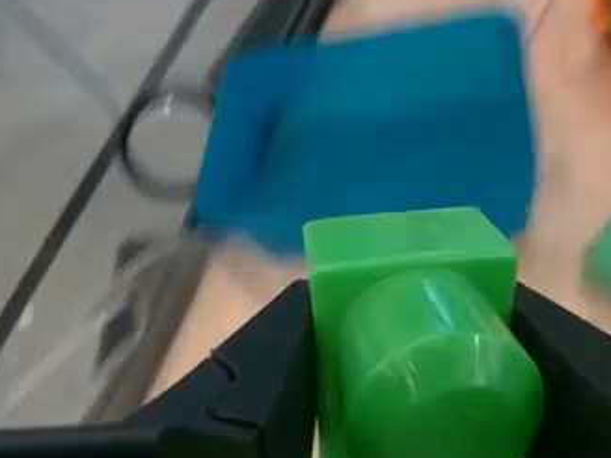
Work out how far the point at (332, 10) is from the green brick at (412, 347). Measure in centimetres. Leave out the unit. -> 45.1
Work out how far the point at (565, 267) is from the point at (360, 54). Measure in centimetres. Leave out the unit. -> 17.5
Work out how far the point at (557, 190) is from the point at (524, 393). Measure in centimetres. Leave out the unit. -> 28.9
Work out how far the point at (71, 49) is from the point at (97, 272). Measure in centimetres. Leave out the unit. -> 100.3
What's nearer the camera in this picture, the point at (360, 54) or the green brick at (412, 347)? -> green brick at (412, 347)
